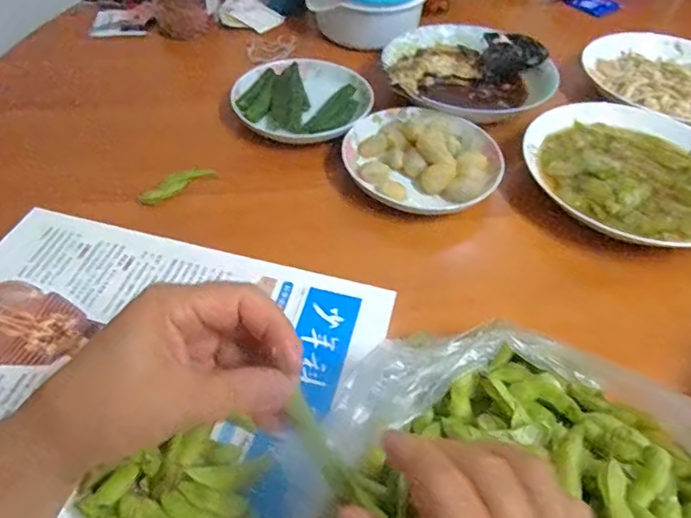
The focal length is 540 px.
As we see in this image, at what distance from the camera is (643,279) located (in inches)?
19.00

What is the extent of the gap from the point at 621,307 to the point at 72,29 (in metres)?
0.755

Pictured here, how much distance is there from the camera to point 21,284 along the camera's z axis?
0.426 m

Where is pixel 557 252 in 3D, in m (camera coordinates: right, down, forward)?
(0.197, -0.007, 0.510)

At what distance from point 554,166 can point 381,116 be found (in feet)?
0.597

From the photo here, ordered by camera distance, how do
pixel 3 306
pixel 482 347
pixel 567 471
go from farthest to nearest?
pixel 3 306, pixel 482 347, pixel 567 471

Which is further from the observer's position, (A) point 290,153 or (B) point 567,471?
(A) point 290,153

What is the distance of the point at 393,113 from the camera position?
572 mm

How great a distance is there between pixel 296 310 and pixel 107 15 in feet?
1.972

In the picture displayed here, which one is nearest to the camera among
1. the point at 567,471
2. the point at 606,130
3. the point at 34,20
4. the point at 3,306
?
the point at 567,471

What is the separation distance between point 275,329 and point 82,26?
0.681 meters

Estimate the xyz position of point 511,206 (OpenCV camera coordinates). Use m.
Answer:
(0.160, -0.051, 0.526)

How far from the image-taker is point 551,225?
51.7 centimetres

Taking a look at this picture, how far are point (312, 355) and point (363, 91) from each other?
1.115 feet

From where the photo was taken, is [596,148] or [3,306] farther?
[596,148]

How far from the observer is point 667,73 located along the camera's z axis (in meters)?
0.666

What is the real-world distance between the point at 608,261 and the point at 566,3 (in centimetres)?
60.3

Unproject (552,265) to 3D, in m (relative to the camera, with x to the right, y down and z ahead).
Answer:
(0.191, 0.005, 0.506)

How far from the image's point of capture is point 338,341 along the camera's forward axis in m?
0.406

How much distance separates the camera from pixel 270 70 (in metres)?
0.629

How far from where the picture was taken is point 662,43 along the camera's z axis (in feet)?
2.336

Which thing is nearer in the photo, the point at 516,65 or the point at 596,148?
the point at 596,148

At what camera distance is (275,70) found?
63.0 cm
